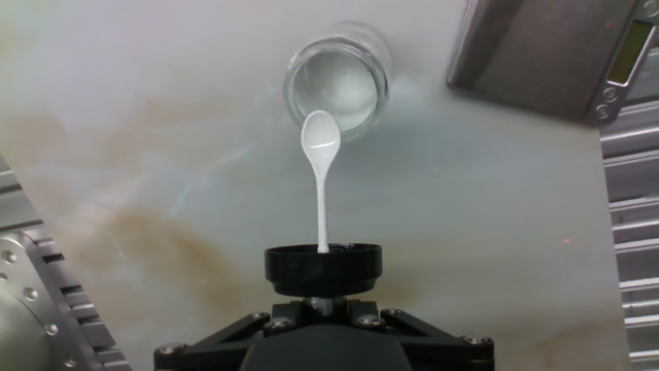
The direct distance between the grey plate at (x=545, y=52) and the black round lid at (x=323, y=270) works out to 10 in.
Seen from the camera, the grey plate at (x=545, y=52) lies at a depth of 13 in.
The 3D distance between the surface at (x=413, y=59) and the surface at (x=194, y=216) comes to 10 in.
